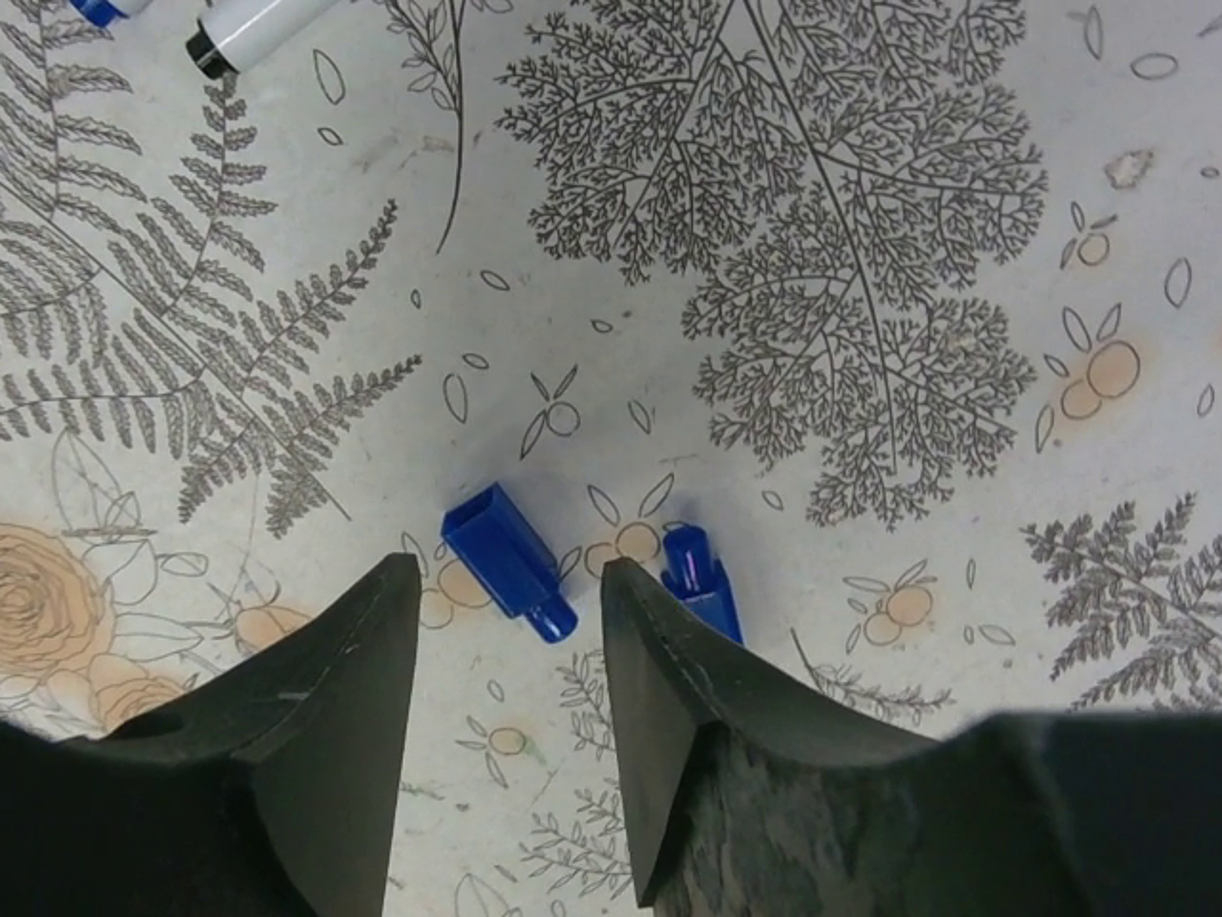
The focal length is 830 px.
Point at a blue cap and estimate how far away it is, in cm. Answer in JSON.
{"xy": [485, 533], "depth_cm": 16.2}
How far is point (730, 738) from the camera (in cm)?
6.6
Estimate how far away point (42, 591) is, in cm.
17.7
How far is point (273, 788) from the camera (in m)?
0.06
